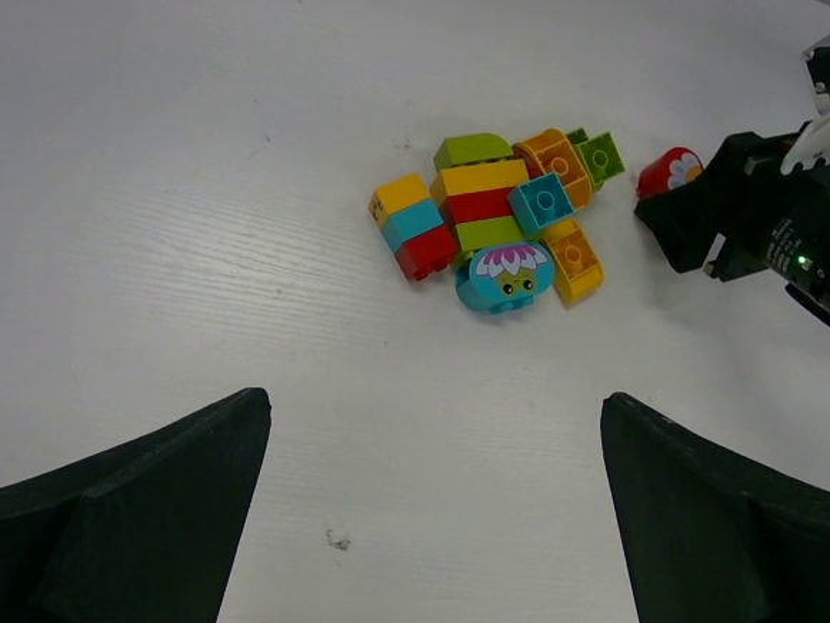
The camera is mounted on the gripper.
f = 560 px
The gap from the gripper tips to the lime green brick at <465, 150> is around 264 millimetres.
The arm's lateral step to align the jaws with the yellow brick at <506, 173> is 41 millimetres to the right.
The approach depth from the fingertips to the yellow brick at <506, 173> is about 242 millimetres.
